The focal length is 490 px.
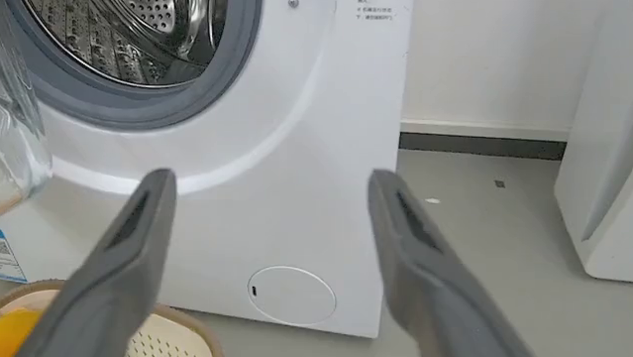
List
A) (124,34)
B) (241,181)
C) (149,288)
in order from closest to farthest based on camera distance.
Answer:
(149,288)
(241,181)
(124,34)

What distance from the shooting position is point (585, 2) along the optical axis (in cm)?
84.8

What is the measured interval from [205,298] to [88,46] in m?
0.42

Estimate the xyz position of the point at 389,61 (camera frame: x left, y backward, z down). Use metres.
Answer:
(-0.063, -0.429, -0.102)

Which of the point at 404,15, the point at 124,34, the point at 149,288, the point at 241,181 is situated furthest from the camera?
the point at 124,34

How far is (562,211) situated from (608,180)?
0.546ft

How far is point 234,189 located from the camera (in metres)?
0.54

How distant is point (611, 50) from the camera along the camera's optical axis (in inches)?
27.25

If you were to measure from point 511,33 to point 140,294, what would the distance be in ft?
3.06

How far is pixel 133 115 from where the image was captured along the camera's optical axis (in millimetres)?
526

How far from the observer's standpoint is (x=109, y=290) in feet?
0.25

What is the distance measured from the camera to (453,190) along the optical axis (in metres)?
0.96

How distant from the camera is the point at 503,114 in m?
0.98

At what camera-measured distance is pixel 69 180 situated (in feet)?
1.87

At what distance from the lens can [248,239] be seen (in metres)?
0.58

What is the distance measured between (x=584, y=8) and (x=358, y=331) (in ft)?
2.16

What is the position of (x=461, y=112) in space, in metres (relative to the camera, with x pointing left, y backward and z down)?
(-0.282, -0.992, -0.131)

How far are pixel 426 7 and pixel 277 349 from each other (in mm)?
628

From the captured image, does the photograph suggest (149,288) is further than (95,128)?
No

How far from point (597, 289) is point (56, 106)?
0.79 metres

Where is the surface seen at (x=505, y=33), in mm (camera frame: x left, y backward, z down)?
(-334, -893, -259)

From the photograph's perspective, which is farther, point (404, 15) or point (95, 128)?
point (95, 128)

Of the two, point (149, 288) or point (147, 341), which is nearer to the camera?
point (149, 288)
